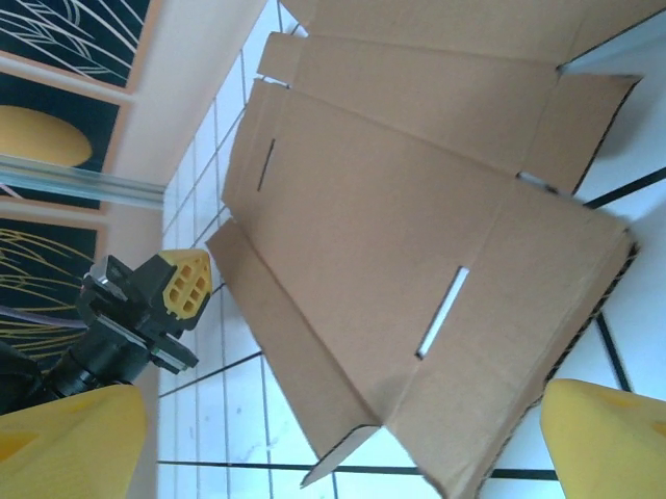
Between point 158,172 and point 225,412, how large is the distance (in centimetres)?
56.5

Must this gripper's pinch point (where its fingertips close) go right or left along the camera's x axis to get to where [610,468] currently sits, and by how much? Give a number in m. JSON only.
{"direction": "right", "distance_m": 0.046}

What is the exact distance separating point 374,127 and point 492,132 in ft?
0.330

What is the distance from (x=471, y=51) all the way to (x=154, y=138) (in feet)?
2.162

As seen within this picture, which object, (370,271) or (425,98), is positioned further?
(370,271)

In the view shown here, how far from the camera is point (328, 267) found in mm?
317

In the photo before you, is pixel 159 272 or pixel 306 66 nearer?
pixel 159 272

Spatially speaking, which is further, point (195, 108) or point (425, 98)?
point (195, 108)

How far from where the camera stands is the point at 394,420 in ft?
0.795

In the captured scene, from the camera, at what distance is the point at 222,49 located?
1.893 ft

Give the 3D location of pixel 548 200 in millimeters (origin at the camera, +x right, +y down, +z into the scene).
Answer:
(96, -24, 181)

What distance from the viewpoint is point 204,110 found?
2.173 ft

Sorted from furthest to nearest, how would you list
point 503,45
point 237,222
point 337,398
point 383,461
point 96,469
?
point 237,222, point 337,398, point 383,461, point 503,45, point 96,469

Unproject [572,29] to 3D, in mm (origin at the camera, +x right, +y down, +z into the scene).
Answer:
(107, -100, 181)

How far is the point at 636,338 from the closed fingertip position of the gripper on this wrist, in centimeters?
12.2

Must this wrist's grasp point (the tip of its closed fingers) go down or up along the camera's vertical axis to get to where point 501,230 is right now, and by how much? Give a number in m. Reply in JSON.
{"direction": "up", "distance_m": 0.046}

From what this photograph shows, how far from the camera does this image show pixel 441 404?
216 mm

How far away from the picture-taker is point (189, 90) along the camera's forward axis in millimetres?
646

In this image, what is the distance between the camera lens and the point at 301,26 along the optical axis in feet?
1.333

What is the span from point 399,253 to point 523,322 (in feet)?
0.297

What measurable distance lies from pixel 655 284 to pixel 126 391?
171mm

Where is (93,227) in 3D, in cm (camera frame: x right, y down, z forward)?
(-47.5, -5.3, 81.0)

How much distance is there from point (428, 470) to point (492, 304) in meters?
0.097

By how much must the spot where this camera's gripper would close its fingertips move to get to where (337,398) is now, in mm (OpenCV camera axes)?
(1, 62, 179)

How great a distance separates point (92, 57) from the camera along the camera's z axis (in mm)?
571

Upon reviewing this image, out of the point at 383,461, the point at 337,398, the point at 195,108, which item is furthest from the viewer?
the point at 195,108

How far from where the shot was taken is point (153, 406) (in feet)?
2.303
